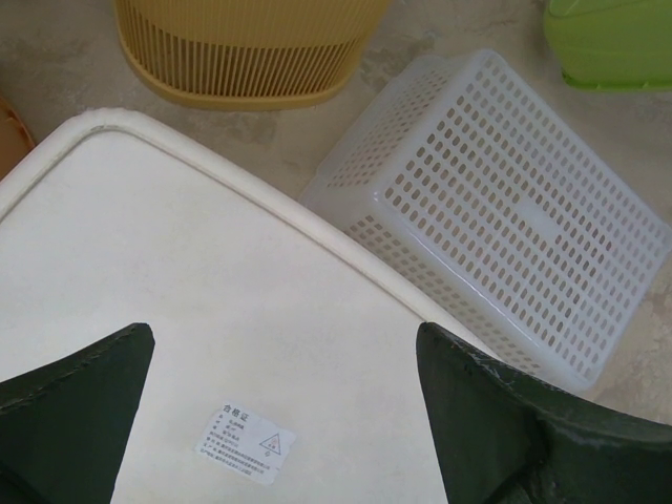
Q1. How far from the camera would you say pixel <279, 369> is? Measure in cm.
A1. ~24.7 cm

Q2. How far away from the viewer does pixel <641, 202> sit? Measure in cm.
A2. ~45.5 cm

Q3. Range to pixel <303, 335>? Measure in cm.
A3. ~25.3 cm

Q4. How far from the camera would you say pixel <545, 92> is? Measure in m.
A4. ~0.560 m

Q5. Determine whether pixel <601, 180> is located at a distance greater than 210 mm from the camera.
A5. yep

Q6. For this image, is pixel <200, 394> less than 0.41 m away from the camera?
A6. yep

